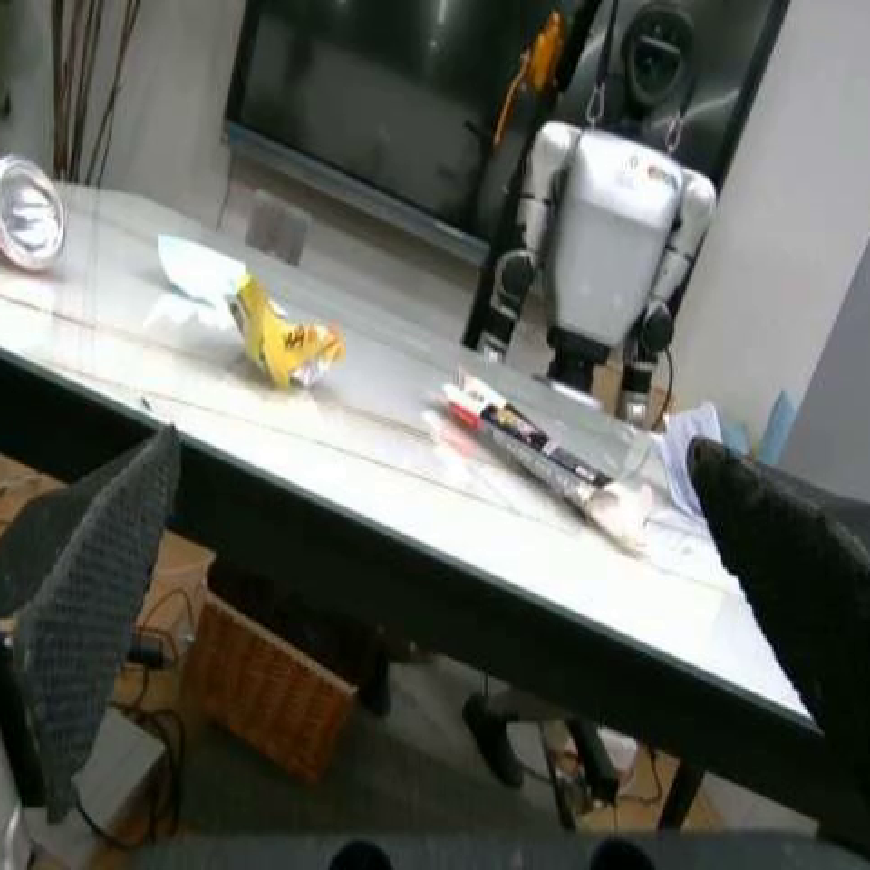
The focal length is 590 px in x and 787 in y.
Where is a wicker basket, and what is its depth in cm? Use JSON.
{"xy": [263, 689], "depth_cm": 104.9}
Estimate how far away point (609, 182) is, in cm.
106.2
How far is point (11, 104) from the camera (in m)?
2.53
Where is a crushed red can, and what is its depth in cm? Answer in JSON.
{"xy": [2, 198], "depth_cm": 37.1}
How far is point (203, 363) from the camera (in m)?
0.38
